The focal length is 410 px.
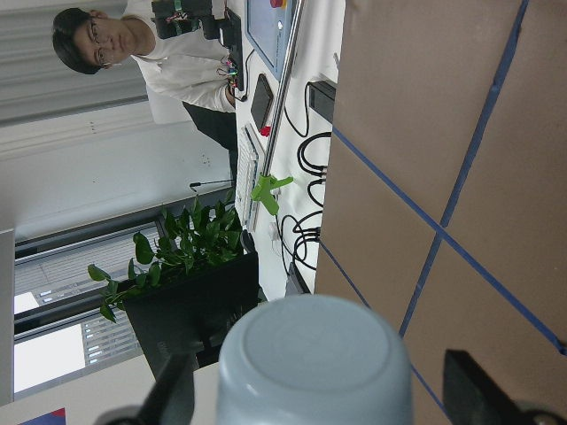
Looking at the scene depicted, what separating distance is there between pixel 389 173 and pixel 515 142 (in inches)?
7.24

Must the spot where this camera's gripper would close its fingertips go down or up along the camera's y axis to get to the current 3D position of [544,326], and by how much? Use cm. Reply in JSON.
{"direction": "down", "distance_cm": 4.3}

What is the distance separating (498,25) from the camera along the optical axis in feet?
1.07

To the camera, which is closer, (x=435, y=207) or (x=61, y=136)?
(x=435, y=207)

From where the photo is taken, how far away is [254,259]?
38.21 inches

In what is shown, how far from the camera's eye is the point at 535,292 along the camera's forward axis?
1.189ft

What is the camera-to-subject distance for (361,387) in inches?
4.14

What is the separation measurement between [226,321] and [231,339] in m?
1.01

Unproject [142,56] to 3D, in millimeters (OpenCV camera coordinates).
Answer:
(-493, -539, 1419)

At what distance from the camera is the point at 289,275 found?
1199 millimetres

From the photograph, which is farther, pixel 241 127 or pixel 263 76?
pixel 241 127

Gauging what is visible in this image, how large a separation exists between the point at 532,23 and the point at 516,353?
0.30 m

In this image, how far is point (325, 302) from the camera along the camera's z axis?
0.421 ft

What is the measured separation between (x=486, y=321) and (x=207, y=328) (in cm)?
78.3

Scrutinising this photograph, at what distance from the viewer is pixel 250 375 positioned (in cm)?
10.9

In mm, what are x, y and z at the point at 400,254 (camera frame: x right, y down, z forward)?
(150, 55, 540)

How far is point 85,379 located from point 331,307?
9.060ft

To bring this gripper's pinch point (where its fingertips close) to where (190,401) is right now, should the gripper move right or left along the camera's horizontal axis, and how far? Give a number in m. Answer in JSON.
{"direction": "left", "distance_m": 0.044}

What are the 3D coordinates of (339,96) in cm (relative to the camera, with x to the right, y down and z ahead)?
(7.5, -15.9, 56.5)

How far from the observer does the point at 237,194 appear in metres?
1.47

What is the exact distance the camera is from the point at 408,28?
41.5cm

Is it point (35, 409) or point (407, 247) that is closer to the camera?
point (407, 247)

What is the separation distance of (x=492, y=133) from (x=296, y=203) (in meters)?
0.69

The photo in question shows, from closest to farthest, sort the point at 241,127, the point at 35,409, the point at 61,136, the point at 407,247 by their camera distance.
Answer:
1. the point at 407,247
2. the point at 241,127
3. the point at 35,409
4. the point at 61,136

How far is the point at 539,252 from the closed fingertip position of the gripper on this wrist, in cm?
27.8

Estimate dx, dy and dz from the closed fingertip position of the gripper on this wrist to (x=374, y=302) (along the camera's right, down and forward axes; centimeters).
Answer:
(12.7, 8.3, 48.3)

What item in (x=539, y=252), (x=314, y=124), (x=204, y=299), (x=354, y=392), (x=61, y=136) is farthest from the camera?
(x=61, y=136)
